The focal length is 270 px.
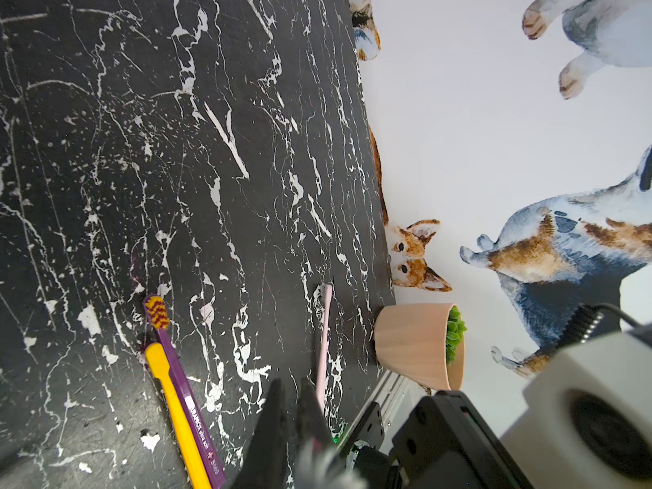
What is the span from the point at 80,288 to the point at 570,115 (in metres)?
0.631

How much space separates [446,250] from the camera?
58.5 centimetres

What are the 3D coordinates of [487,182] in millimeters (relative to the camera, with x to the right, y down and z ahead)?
(281, -103, 521)

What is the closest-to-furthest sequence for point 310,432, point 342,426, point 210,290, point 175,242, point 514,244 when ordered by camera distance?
point 310,432 < point 175,242 < point 210,290 < point 342,426 < point 514,244

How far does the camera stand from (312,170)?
0.391 m

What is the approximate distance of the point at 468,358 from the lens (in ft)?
2.010

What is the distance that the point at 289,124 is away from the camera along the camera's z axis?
1.163 ft

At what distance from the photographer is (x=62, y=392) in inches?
6.22

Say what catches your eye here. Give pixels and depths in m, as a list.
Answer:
- purple brush (198, 424): 0.216 m

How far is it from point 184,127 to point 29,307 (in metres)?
0.171

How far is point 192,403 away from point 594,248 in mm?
587

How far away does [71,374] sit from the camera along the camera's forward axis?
0.534ft

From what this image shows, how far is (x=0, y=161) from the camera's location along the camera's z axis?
138 mm

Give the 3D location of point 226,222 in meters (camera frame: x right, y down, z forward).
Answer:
(-0.102, -0.021, 0.268)

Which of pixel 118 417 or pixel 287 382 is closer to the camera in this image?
pixel 118 417

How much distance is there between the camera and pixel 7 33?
0.465ft

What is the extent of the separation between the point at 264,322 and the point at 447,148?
45.3 cm
